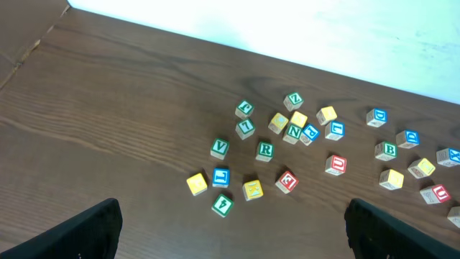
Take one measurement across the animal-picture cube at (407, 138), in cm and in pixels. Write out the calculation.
Real size ≈ 4.2 cm
Edges: (407, 130), (407, 148)
Size in pixels = 148 - 130 = 18 px
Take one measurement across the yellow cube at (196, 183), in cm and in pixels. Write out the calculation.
Real size ≈ 3.2 cm
Edges: (193, 176), (201, 192)
Size in pixels = √((201 - 193)² + (192 - 176)²) = 18 px
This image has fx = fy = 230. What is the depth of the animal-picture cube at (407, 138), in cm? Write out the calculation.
Depth = focal length · real size / size in pixels = 230 · 4.2 / 18 = 53.7 cm
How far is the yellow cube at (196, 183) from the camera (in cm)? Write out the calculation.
Depth = focal length · real size / size in pixels = 230 · 3.2 / 18 = 40.9 cm
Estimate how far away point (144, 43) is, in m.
0.60
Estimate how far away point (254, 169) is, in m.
0.49
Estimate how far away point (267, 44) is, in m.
0.59
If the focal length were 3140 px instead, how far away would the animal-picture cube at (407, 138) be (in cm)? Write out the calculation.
Depth = focal length · real size / size in pixels = 3140 · 4.2 / 18 = 732.7 cm
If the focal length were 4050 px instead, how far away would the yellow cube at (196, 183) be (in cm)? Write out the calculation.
Depth = focal length · real size / size in pixels = 4050 · 3.2 / 18 = 720.0 cm
